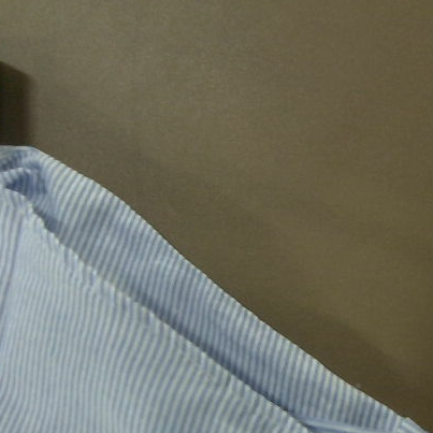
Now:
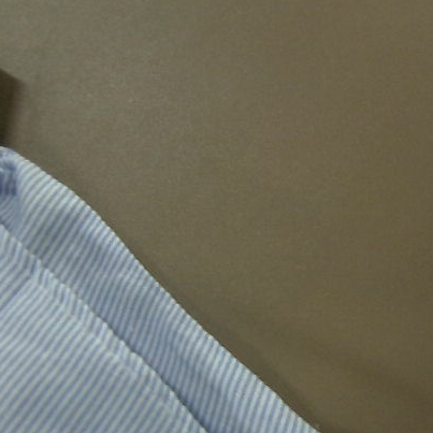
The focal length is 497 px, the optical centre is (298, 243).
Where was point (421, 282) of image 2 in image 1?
out of view
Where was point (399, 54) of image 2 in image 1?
out of view
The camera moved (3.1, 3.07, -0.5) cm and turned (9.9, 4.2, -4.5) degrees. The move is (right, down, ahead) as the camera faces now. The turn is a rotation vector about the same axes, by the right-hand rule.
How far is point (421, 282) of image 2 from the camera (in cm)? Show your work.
Same point in image 1: out of view, so can't triangulate
Depth by eye ≈ 16.6 cm
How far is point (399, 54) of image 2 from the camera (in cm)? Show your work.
Same point in image 1: out of view, so can't triangulate
Depth by eye ≈ 18.8 cm
